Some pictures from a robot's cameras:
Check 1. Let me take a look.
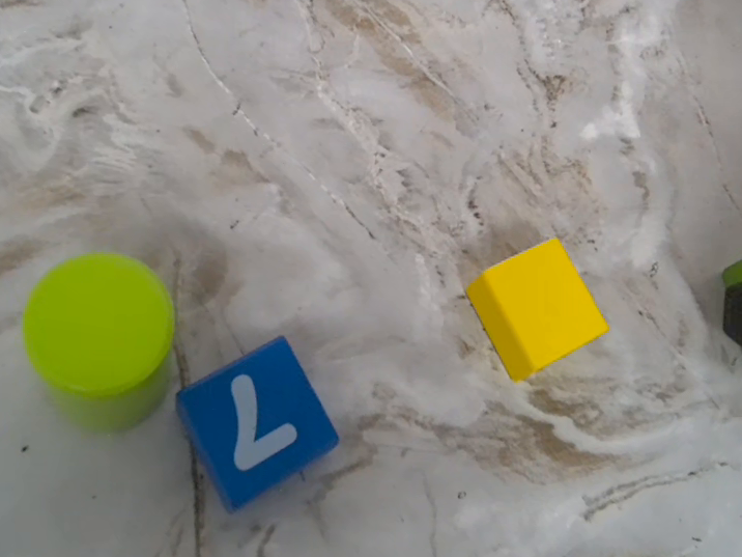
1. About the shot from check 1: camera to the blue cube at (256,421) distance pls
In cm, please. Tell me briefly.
The blue cube at (256,421) sits 17.0 cm from the camera.
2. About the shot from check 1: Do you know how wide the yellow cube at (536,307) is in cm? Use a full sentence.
From the image, the width of the yellow cube at (536,307) is estimated at 3.2 cm.
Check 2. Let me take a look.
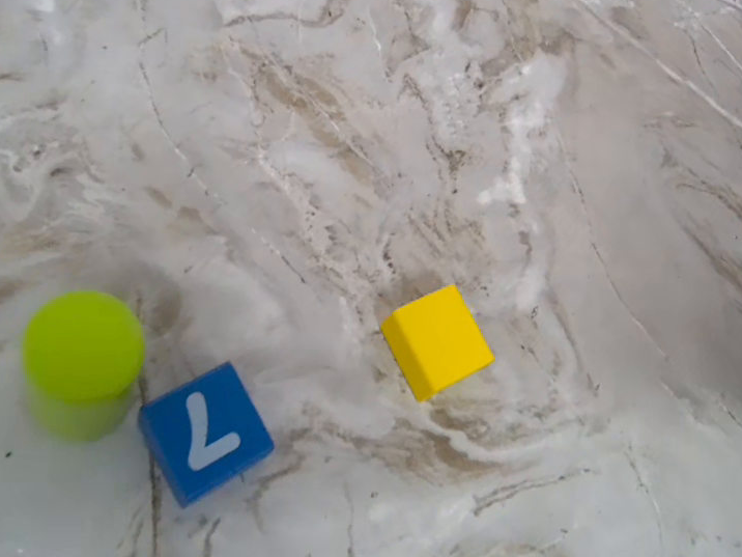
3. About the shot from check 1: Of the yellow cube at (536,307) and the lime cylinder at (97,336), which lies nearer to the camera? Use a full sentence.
Measured from the camera, the closer of the yellow cube at (536,307) and the lime cylinder at (97,336) is the lime cylinder.
